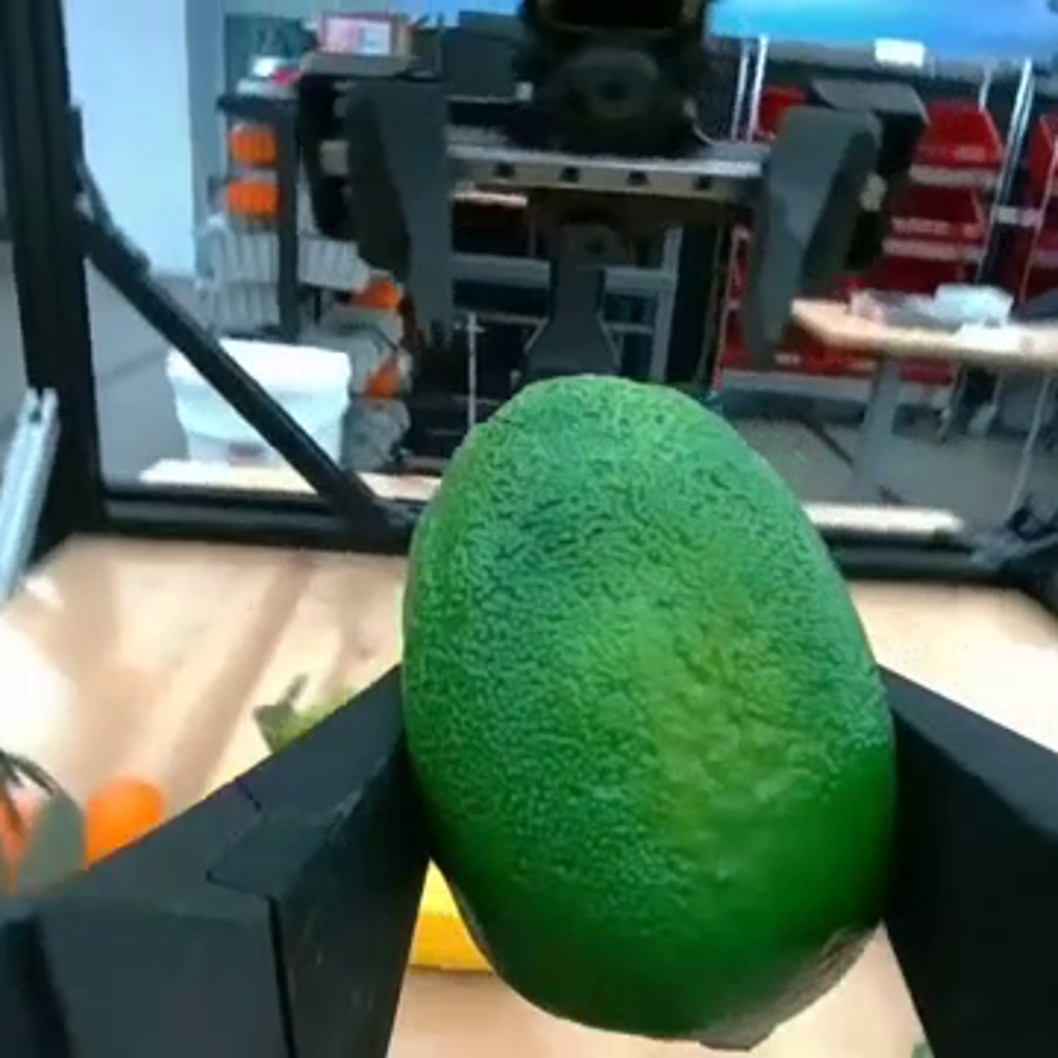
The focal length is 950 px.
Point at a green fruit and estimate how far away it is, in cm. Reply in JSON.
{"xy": [648, 724], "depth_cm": 7.6}
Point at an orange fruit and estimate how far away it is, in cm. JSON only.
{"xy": [127, 809], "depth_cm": 36.7}
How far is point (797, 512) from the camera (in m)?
0.090
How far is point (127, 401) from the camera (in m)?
3.741
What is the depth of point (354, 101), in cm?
25.7
